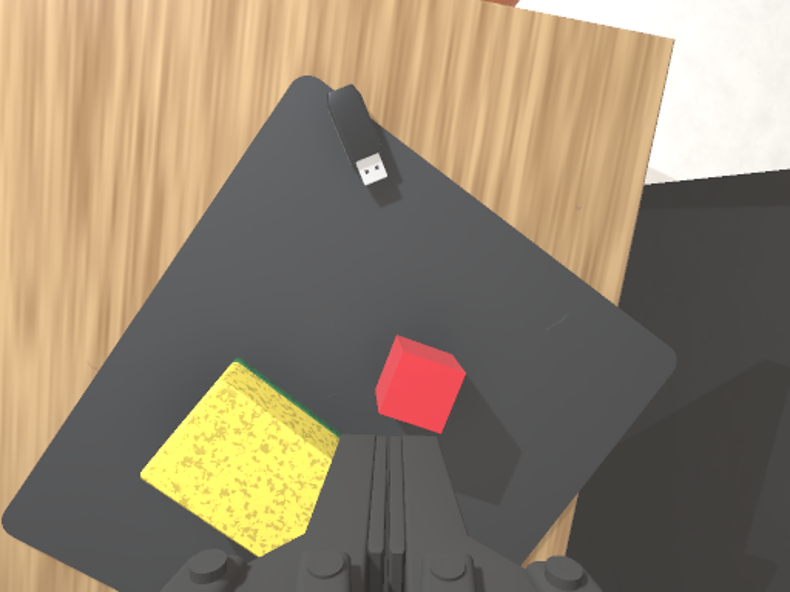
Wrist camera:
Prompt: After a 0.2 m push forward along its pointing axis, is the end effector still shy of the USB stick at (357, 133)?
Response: no

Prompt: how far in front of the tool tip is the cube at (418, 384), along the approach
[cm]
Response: roughly 12.0 cm

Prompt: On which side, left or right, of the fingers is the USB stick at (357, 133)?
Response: left

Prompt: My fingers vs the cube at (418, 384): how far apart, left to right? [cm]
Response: 1.3 cm right

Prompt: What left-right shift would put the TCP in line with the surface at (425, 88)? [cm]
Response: 1.7 cm right

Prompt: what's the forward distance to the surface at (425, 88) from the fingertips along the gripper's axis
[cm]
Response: roughly 15.6 cm

